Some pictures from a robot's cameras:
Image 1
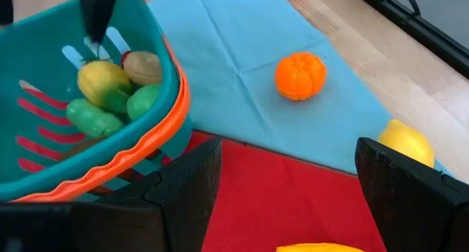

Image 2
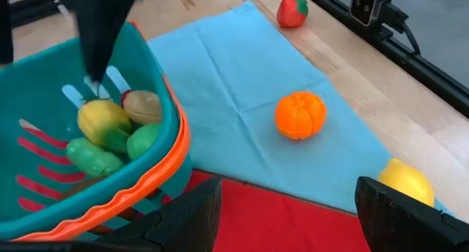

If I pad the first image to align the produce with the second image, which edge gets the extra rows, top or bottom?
Top.
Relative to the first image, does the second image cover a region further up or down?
Up.
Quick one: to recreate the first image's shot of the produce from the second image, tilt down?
Yes.
